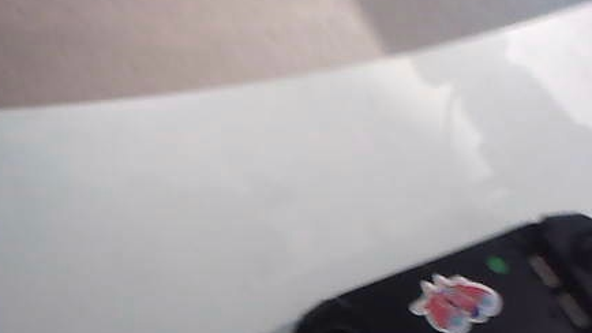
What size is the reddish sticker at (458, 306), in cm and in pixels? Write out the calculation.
Real size ≈ 3.9 cm
Edges: (422, 289), (487, 320)
Size in the image = √((487 - 422)² + (320 - 289)²) = 72 px
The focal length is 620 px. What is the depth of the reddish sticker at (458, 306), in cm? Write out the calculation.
Distance = focal length · real size / size in the image = 620 · 3.9 / 72 = 33.6 cm
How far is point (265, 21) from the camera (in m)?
1.528
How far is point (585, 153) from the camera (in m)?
0.462
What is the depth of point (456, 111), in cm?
47.1
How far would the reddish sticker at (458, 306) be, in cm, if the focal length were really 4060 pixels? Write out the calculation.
Distance = focal length · real size / size in the image = 4060 · 3.9 / 72 = 219.9 cm
